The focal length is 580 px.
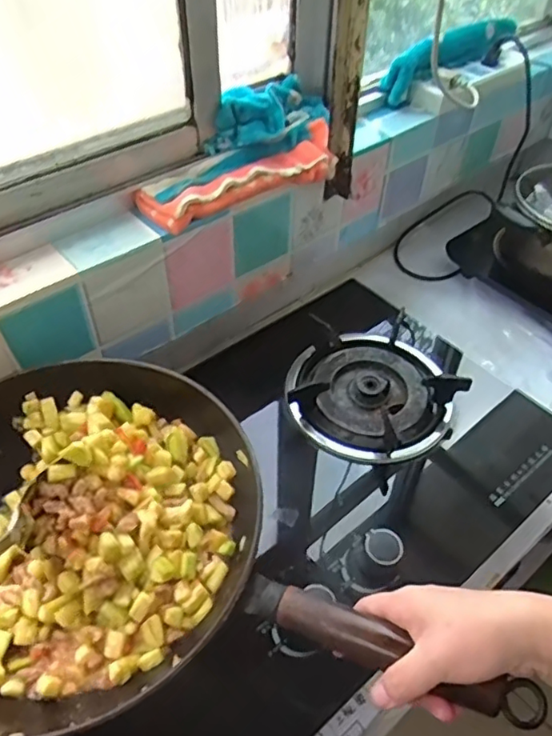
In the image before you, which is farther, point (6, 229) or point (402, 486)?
point (402, 486)

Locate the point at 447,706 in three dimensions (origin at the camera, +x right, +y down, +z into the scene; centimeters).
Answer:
(10.9, 21.5, 36.8)

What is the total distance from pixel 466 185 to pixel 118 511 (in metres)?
1.030

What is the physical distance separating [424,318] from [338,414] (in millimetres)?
382

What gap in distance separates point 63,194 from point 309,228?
347 millimetres

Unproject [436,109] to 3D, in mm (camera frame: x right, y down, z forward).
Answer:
(249, -401, 901)

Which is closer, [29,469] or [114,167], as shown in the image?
[29,469]

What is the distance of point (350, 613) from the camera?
403 mm

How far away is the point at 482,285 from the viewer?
105.1 cm

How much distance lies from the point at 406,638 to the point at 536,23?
132.1 cm

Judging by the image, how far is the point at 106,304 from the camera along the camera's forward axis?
0.647 m

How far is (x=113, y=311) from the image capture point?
2.161 feet

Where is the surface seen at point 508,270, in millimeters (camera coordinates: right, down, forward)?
(403, -169, 1007)

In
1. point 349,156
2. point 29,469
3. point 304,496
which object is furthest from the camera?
point 304,496

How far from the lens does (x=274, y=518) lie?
1561mm

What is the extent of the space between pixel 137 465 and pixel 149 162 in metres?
0.359

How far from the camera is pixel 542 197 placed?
1007 mm

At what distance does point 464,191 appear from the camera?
1.223m

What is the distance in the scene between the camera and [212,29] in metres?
0.639

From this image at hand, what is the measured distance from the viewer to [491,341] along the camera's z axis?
94.8 centimetres

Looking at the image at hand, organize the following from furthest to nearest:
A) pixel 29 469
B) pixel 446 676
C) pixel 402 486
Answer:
pixel 402 486 → pixel 29 469 → pixel 446 676

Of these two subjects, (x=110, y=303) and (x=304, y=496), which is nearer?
(x=110, y=303)

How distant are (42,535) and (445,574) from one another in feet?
6.713
